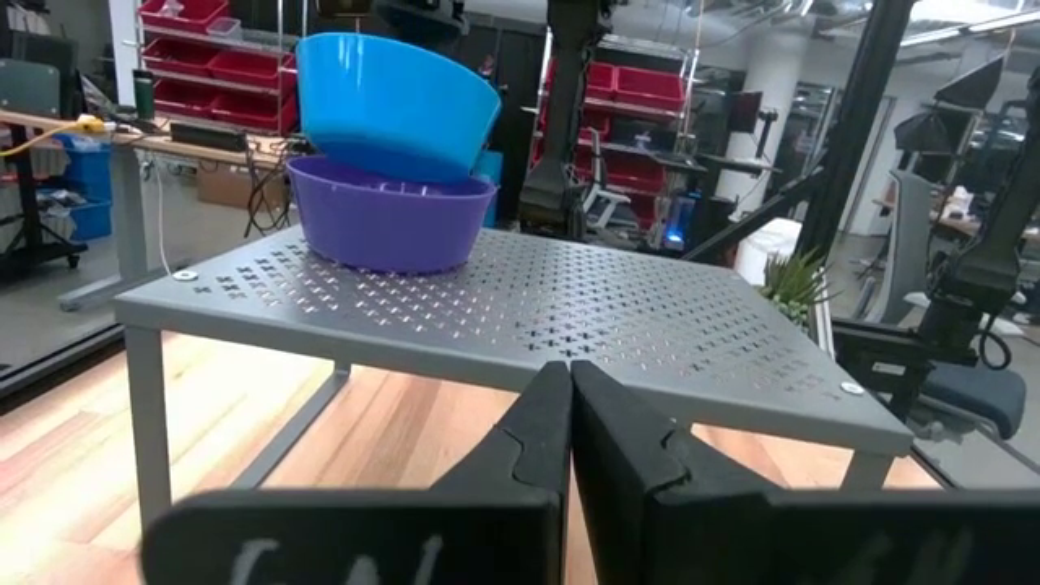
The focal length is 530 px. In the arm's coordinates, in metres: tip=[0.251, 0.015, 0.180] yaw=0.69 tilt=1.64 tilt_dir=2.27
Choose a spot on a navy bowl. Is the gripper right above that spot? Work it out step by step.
Navy bowl: at (390, 218)
Spot straight below the gripper: below the picture
Gap right in the picture ≈ -0.078 m
Gap up in the picture ≈ 0.159 m
Picture right, in the arm's axes = (cos(yaw), sin(yaw)) = (cos(0.69), sin(0.69)) = (0.771, 0.637)
Picture up, in the arm's axes = (-sin(yaw), cos(yaw)) = (-0.637, 0.771)
Move = gap right × picture right + gap up × picture up = -0.078 × (0.771, 0.637) + 0.159 × (-0.637, 0.771) = (-0.161, 0.073) m
Goal = tip + move = (0.251, 0.015) + (-0.161, 0.073) = (0.090, 0.088) m
Length of the move = √((-0.161)² + 0.073²) = 0.177 m
Lined up (within 0.02 m)? 0.177 ≥ 0.02, so no
